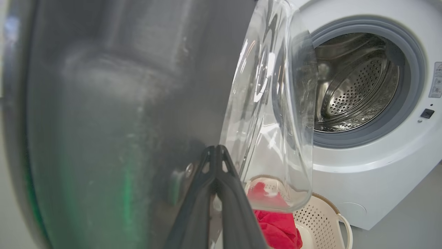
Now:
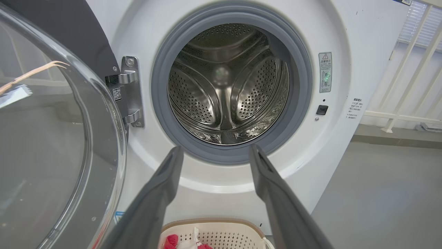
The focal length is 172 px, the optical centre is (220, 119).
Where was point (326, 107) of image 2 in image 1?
[432, 111]
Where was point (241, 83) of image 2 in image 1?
[340, 80]
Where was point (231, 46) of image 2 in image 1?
[338, 45]
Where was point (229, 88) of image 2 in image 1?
[326, 83]
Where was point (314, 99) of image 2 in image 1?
[421, 102]
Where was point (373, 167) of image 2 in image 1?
out of view
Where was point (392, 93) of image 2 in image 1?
out of view
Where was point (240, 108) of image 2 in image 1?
[332, 103]
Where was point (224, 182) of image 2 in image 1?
[313, 160]
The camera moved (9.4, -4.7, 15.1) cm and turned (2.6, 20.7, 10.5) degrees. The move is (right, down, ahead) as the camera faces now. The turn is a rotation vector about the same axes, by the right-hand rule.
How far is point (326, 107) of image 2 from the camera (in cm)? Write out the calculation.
In image 1: (432, 111)
Lens distortion: too large to triangulate
Depth by eye ≈ 35.9 cm
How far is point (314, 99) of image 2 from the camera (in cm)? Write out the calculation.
In image 1: (421, 102)
Lens distortion: too large to triangulate
Depth by eye ≈ 35.1 cm
